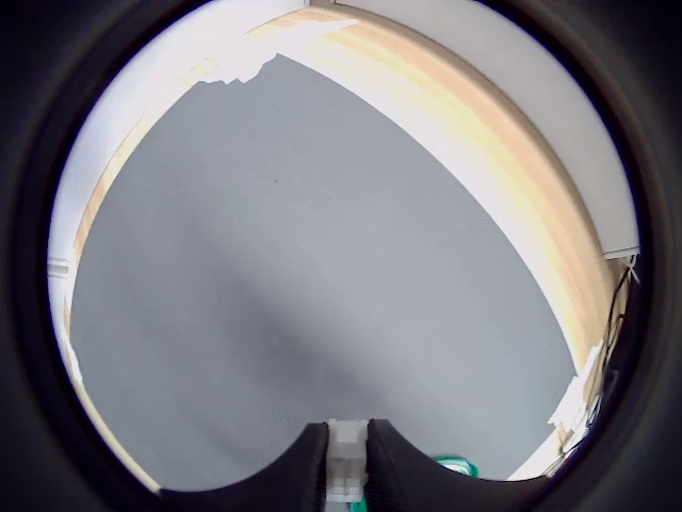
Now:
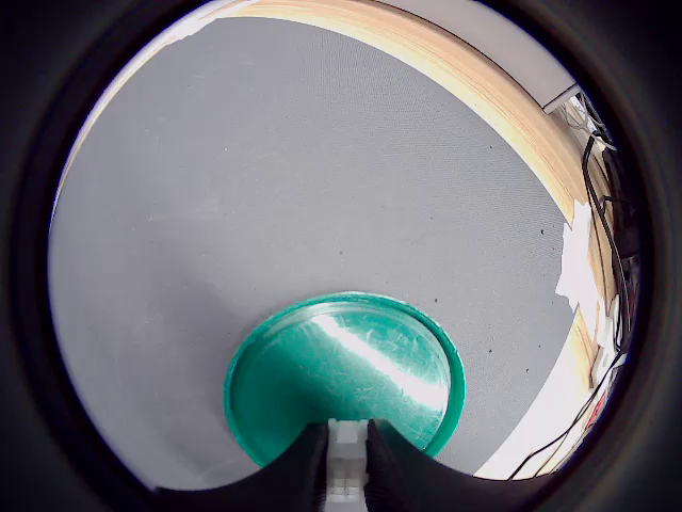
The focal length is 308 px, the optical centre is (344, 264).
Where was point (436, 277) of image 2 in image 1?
[484, 444]
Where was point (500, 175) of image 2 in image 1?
[548, 369]
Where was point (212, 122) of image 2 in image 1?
[348, 346]
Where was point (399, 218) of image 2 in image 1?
[477, 421]
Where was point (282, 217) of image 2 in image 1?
[410, 431]
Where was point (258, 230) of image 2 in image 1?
hidden
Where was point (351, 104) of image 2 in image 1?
[474, 336]
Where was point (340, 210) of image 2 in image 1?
[446, 424]
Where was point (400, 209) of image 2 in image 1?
[479, 417]
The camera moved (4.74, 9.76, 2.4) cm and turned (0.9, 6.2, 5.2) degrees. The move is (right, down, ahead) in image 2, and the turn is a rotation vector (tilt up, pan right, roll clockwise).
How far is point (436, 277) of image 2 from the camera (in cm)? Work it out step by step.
Match in image 1: (484, 444)
Lens distortion: too large to triangulate
Depth by eye ≈ 10.4 cm
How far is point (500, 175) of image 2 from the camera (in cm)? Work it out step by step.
Match in image 1: (548, 369)
Lens distortion: too large to triangulate
Depth by eye ≈ 11.4 cm
